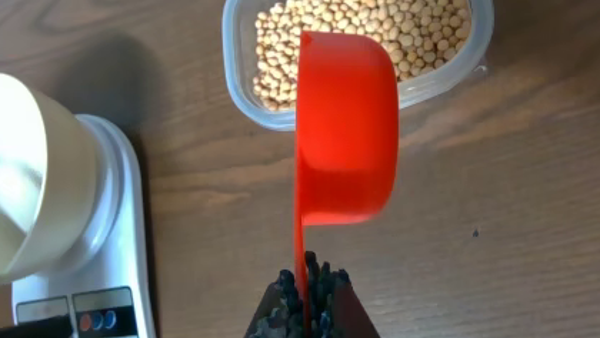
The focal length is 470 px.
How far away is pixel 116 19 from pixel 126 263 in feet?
0.793

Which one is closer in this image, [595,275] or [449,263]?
[595,275]

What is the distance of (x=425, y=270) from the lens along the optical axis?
0.297m

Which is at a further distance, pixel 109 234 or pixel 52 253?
pixel 109 234

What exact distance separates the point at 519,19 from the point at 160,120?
29.2 cm

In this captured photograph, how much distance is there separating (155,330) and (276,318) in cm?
33.4

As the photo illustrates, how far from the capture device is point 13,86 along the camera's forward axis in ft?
1.119

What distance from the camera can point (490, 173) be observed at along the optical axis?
0.945ft

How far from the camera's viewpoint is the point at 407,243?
0.304 metres

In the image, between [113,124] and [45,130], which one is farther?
[113,124]

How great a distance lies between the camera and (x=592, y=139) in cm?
26.7

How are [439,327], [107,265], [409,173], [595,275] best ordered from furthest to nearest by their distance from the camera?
[107,265], [409,173], [439,327], [595,275]

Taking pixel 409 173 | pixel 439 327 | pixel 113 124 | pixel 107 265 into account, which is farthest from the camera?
pixel 113 124

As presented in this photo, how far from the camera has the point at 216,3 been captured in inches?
15.77

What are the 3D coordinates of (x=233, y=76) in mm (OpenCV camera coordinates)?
(-42, -59, 293)

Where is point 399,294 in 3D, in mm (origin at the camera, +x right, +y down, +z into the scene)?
(64, 80, 301)

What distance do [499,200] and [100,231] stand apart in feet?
0.977

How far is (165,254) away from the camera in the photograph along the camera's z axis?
385 mm

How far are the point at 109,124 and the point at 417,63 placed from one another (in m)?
0.279

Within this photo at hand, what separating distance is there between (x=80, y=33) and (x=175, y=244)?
0.254m

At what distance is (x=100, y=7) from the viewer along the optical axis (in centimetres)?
46.4

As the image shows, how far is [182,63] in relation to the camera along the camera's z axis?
407 millimetres

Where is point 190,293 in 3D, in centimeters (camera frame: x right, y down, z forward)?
(-8.6, 9.8, 36.9)
